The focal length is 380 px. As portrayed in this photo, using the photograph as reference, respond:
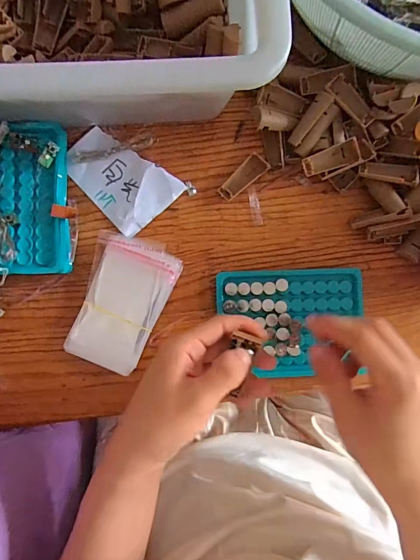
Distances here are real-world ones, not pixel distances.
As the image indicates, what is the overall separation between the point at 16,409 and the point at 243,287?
0.748 feet

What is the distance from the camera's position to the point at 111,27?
29.7 cm

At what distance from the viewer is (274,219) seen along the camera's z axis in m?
0.35

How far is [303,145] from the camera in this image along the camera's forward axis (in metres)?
0.34

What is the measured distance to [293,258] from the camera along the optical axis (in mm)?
349

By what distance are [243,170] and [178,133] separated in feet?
0.23

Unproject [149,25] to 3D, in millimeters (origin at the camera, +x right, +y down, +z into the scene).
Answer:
(-49, -209, 309)

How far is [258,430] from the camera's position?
368mm

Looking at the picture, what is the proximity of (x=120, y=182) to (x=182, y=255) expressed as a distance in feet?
0.29

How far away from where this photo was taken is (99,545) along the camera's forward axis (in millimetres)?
243

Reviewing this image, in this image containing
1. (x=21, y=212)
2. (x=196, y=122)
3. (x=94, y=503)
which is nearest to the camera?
(x=94, y=503)

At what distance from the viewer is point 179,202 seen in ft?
1.14

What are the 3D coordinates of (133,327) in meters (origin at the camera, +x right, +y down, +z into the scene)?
(-0.068, 0.042, 0.333)

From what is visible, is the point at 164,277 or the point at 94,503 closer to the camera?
the point at 94,503

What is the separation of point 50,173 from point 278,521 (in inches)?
13.27

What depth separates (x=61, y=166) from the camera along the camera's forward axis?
13.02 inches

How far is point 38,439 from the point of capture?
33.9 centimetres

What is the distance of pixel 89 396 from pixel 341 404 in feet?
0.70

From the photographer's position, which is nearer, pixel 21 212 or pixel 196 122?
pixel 21 212

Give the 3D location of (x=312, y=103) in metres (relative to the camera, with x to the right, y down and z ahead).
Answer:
(0.090, -0.153, 0.327)

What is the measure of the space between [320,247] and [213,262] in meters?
0.10

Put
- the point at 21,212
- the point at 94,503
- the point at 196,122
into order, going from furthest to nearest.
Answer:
the point at 196,122, the point at 21,212, the point at 94,503

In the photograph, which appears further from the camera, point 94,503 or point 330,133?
point 330,133
